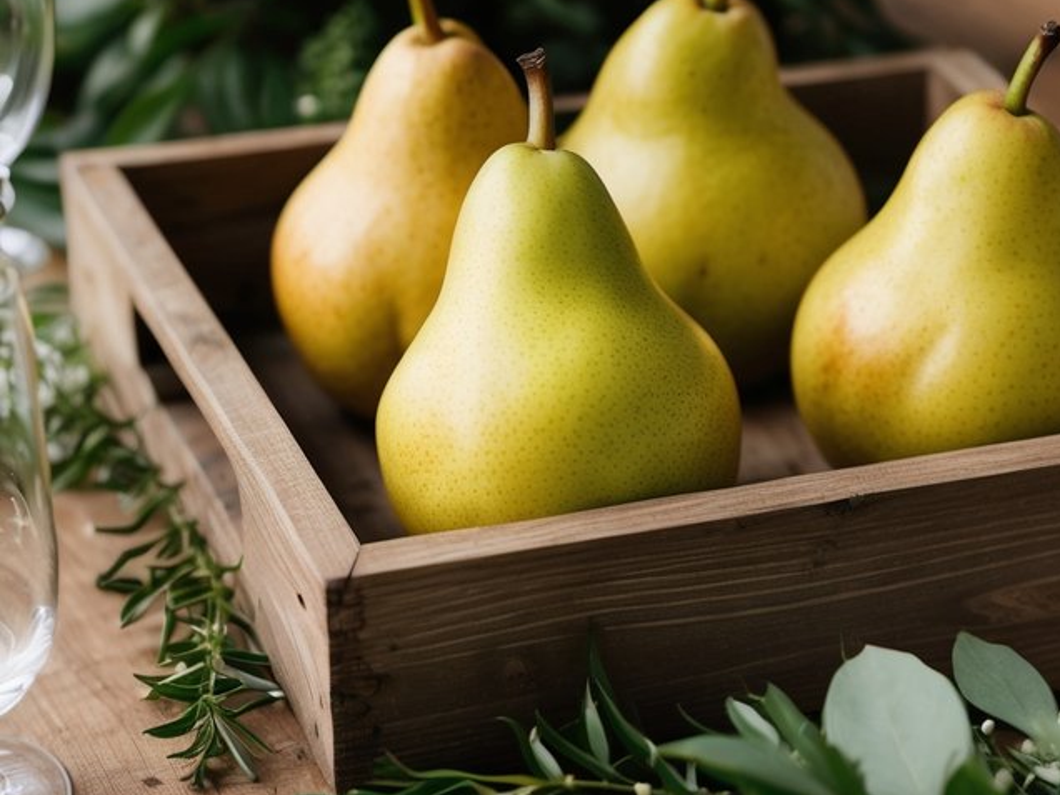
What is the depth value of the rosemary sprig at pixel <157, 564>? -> I'd say 35.8 inches.
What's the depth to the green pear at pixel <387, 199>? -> It's roughly 35.9 inches from the lens.
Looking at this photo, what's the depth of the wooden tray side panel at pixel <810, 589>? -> Close to 32.8 inches.
